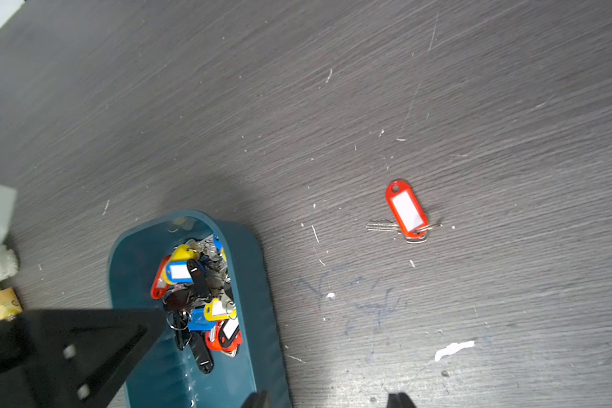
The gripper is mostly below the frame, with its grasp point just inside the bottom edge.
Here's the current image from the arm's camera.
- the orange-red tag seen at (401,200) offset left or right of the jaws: 2.1 inches to the right
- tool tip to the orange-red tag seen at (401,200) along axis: 6.9 inches
